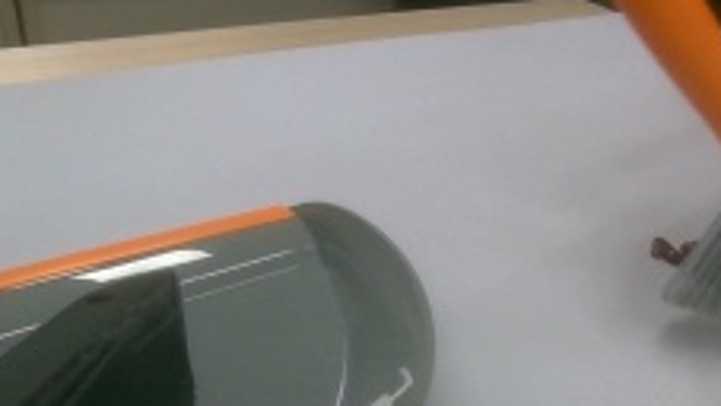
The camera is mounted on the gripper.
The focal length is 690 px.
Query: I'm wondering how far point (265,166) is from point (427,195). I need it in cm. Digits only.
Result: 7.5
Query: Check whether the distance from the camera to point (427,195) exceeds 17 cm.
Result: yep
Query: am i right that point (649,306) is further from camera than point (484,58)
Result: nope
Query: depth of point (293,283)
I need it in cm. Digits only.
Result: 25.0
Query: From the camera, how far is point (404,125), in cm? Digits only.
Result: 37.9
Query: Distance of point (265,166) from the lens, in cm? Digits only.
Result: 32.6
